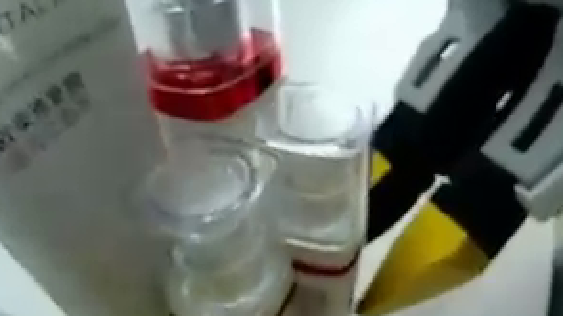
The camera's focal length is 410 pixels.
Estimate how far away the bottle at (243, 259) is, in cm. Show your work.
Physical size ≈ 2.8 cm
Edge pixels: (167, 273), (286, 252)
Apparent size = √((286 − 167)² + (273 − 252)²) = 121 px
Depth = focal length × physical size ÷ apparent size = 410 × 2.8 ÷ 121 = 9.5 cm
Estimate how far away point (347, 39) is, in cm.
40.8
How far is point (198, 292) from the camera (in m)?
0.09
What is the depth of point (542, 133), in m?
0.09
